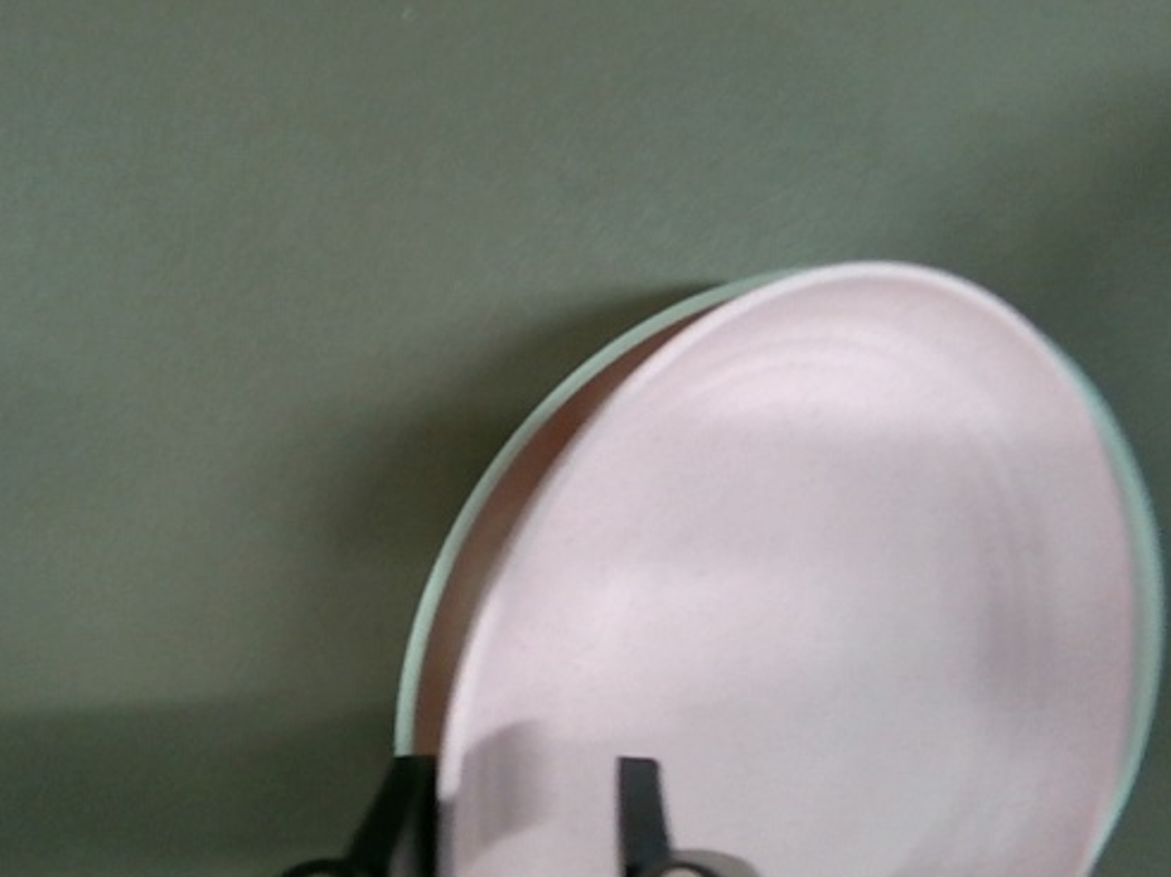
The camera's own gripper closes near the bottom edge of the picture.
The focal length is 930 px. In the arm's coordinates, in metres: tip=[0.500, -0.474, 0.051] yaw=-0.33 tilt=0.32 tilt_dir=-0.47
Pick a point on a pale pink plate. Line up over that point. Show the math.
Pale pink plate: pixel (813, 632)
Going straight down, the gripper lands at: (498, 797)
Offset right in the picture ≈ 0.077 m
Offset up in the picture ≈ 0.023 m
Picture right, in the arm's axes = (cos(yaw), sin(yaw)) = (cos(-0.33), sin(-0.33)) = (0.946, -0.324)
Picture up, in the arm's axes = (-sin(yaw), cos(yaw)) = (0.324, 0.946)
Move = offset right · picture right + offset up · picture up = 0.077 · (0.946, -0.324) + 0.023 · (0.324, 0.946) = (0.080, -0.003) m
Target = tip + move = (0.500, -0.474) + (0.080, -0.003) = (0.580, -0.477) m
Length of the move = √(0.080² + (-0.003)²) = 0.080 m
Lined up to begin with (within 0.02 m)? 0.080 ≥ 0.02, so no
